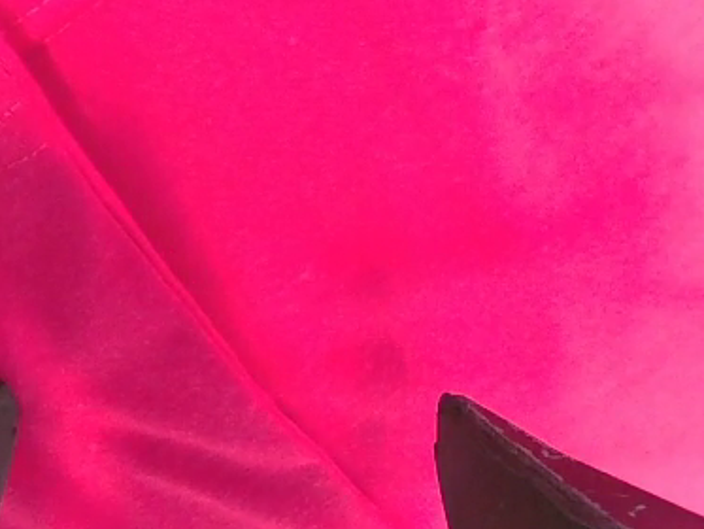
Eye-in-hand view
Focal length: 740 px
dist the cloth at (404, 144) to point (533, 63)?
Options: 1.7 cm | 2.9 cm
2.9 cm
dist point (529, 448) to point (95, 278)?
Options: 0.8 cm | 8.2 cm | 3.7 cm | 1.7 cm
8.2 cm
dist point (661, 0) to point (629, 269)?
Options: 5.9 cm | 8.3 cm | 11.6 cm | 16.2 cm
5.9 cm
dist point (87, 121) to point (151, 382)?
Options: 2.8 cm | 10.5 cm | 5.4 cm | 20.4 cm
5.4 cm
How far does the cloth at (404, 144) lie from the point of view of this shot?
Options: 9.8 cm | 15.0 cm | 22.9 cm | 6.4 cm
15.0 cm
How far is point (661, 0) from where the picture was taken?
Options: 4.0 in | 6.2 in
6.2 in
